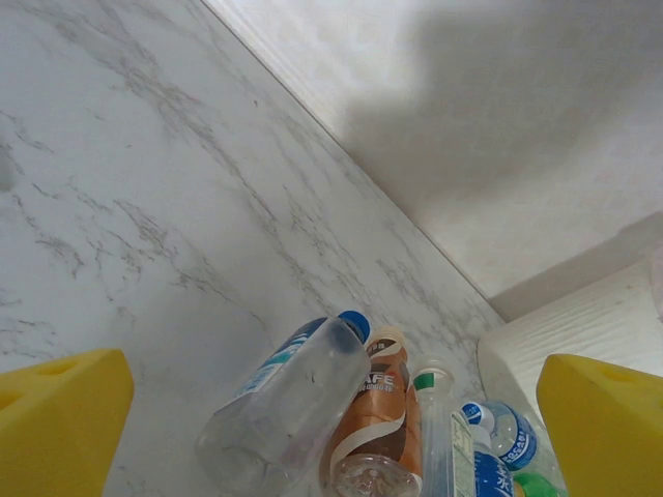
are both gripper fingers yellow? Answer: yes, both yellow
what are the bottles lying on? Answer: the marble-look surface
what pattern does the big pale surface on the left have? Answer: It has irregular grey veins running across white, like marble.
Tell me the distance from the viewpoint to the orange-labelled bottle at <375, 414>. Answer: around 10.4 inches
